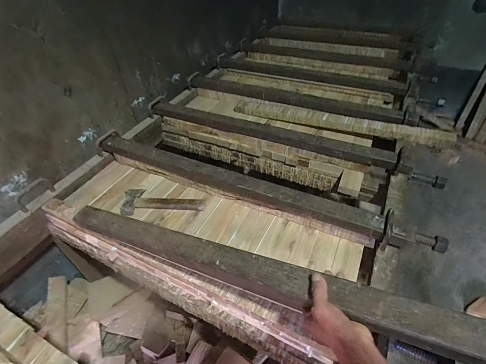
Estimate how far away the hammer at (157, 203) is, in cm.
95.6
